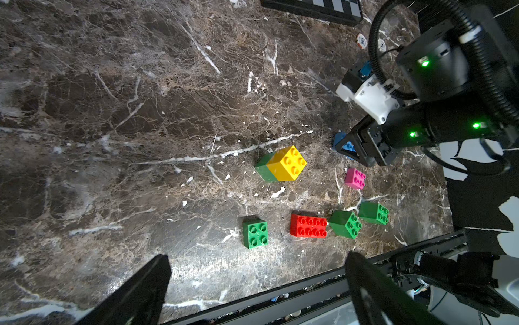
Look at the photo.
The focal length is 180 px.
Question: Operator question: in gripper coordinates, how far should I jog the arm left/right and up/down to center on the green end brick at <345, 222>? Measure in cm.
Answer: right by 15.9cm, down by 15.2cm

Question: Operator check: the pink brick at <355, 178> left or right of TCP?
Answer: right

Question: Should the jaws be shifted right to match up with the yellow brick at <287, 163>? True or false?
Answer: true

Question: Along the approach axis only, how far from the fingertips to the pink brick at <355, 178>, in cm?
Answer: roughly 24.7cm

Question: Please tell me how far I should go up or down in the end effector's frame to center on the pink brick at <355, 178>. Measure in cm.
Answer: down by 11.3cm

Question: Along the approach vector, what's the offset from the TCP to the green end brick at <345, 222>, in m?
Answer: roughly 0.175m

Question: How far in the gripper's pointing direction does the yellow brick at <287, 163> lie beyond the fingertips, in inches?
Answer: roughly 5.5in

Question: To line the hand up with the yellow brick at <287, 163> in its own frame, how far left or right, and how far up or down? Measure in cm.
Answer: right by 4.2cm, down by 2.2cm

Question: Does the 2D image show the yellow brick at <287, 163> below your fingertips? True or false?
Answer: false

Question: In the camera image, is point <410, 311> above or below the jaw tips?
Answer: below

